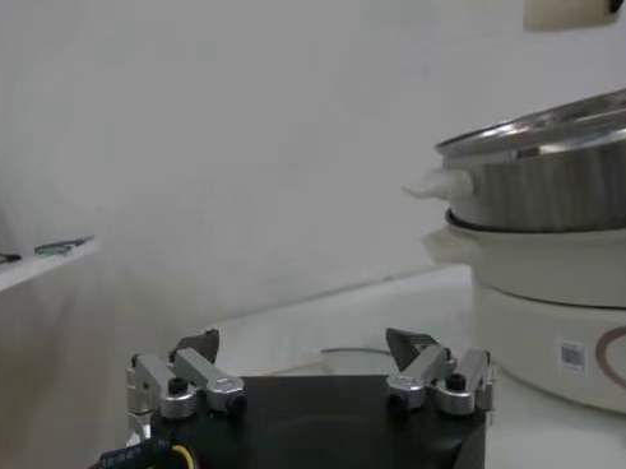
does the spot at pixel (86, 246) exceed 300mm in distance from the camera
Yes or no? Yes.
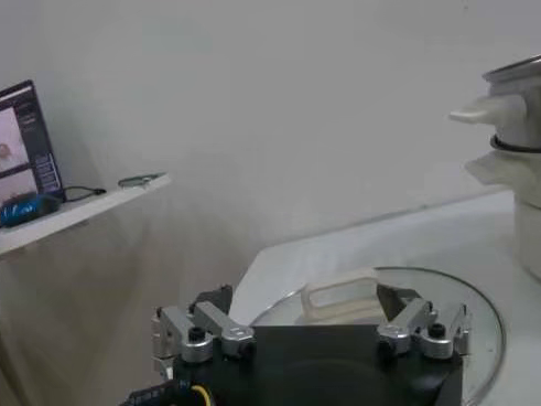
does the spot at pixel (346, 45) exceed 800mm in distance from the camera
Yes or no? No.
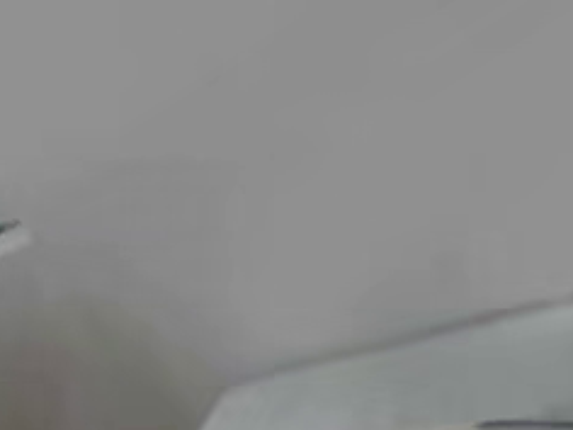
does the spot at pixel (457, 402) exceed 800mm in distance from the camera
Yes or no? No.
